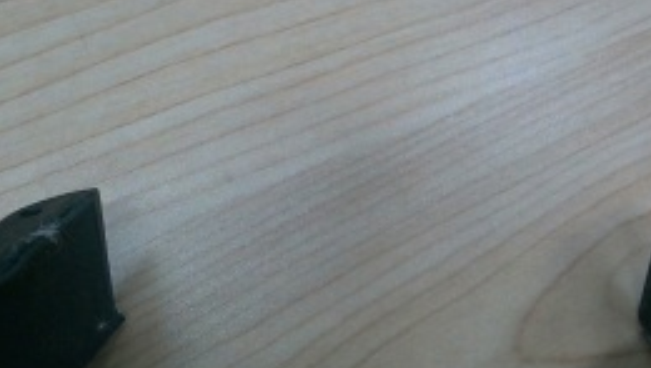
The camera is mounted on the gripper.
For this image, determine the depth of point [507, 13]. In inches, please. Digits only.
5.0

Point [264, 229] or point [103, 261]: which one is nearer the camera?
point [103, 261]

What's the 3D distance point [103, 261] to point [239, 314]? In inches, please. Digits only.
1.1

